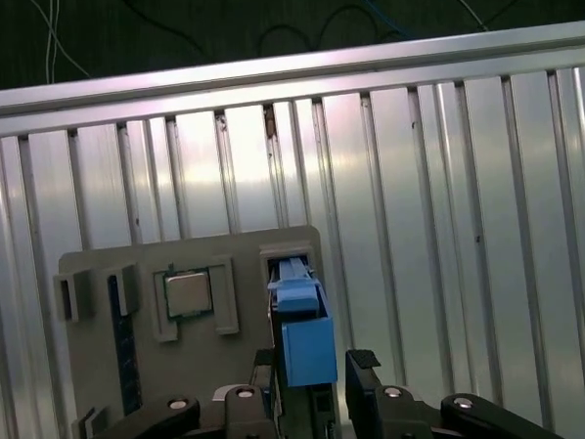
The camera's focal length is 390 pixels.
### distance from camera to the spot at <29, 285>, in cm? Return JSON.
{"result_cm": 30.9}

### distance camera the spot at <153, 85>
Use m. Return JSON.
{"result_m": 0.310}

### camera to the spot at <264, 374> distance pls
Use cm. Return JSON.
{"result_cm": 13.0}

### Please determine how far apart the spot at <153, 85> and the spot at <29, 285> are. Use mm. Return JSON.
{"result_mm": 191}

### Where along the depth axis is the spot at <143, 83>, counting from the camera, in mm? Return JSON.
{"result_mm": 310}

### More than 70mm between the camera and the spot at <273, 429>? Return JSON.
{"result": true}

